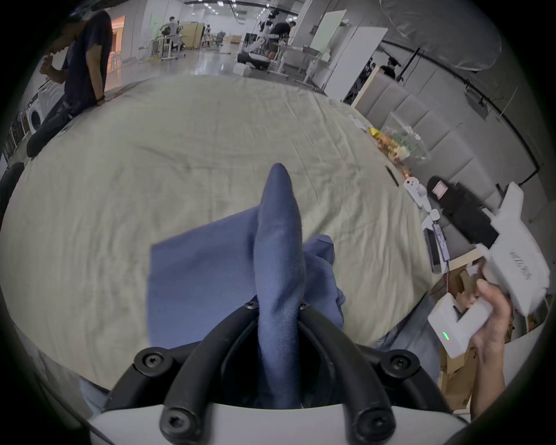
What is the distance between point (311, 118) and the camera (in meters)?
0.530

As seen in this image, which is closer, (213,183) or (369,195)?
(213,183)

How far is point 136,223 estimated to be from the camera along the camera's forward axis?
0.614ft

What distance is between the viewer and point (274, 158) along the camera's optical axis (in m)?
0.342

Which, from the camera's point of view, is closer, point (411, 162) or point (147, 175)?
point (147, 175)

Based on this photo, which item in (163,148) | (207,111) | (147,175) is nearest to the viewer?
(147,175)

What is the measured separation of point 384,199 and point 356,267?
0.266 m

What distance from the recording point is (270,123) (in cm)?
41.7

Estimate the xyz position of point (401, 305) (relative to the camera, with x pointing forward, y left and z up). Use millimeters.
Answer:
(262, -266, -179)

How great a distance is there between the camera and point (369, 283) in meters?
0.266

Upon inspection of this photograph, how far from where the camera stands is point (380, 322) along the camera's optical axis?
0.233 metres

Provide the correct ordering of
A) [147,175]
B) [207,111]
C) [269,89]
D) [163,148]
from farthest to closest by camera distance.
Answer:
[269,89] → [207,111] → [163,148] → [147,175]

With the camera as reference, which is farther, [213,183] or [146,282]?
[213,183]

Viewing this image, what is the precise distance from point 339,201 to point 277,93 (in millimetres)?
598

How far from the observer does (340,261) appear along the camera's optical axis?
0.270 metres

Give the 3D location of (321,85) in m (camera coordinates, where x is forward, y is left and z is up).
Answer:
(2.578, -0.903, 2.865)

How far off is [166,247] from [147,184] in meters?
0.127

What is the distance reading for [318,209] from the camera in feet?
1.015

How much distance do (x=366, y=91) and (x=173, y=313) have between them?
4.428 ft

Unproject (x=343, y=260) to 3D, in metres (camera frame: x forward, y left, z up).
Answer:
(0.273, -0.114, -0.065)

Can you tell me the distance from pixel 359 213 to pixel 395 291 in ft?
0.640

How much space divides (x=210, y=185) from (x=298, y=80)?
412.3cm

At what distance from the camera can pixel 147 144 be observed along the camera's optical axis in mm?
258
